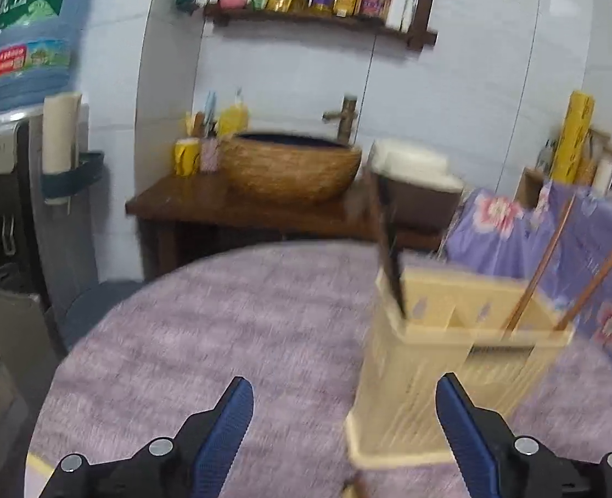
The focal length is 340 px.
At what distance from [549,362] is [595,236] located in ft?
2.812

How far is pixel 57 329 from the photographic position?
69.4cm

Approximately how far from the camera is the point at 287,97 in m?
1.088

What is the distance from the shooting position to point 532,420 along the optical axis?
27.9 centimetres

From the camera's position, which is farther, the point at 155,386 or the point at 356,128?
the point at 356,128

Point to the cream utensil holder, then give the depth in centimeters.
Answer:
(454, 364), 18.1 centimeters

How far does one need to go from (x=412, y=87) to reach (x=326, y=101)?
306 millimetres

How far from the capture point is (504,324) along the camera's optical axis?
249mm

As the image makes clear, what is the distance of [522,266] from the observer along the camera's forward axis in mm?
730

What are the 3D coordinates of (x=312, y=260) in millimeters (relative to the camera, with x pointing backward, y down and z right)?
(-566, 19, 10)

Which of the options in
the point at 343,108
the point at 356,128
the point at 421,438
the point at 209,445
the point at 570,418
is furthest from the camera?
the point at 356,128

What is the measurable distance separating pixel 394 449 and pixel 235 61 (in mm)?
1192

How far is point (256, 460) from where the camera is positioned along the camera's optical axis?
0.778 feet

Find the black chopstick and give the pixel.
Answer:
(391, 265)

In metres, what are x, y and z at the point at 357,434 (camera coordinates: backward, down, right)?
(-0.253, 0.157, 0.041)

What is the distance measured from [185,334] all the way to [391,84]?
41.38 inches

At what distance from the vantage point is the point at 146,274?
93.8 centimetres

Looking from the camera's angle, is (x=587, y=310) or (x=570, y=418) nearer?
(x=570, y=418)

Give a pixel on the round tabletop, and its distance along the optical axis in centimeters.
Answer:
(246, 320), 40.6 centimeters

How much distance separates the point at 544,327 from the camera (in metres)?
0.209
